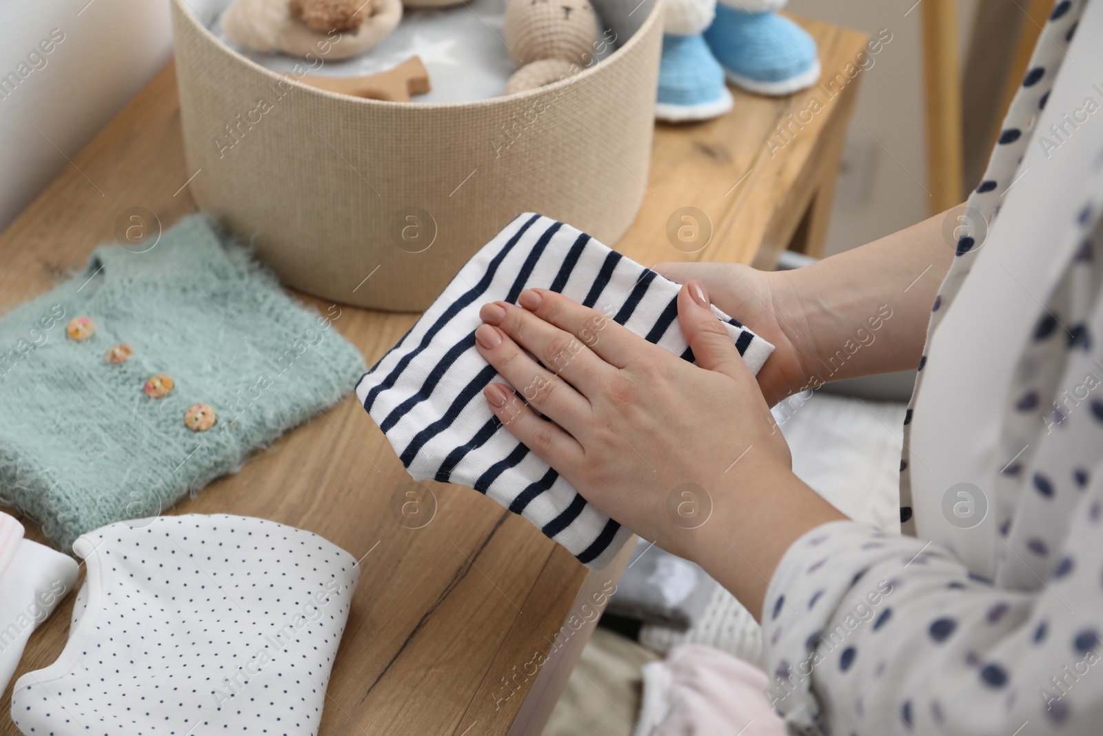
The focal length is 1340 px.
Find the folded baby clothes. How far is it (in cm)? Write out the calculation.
Position in the image: (459, 375)
Edges: (429, 478), (618, 253)
Apparent size = sqrt((618 - 429)^2 + (478 - 253)^2) = 294 px
Actual size ≈ 14.0 cm
Depth = focal length * actual size / apparent size = 1340 * 14.0 / 294 = 63.8 cm
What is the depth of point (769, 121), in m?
0.896
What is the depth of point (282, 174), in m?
0.708
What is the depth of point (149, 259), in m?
0.753
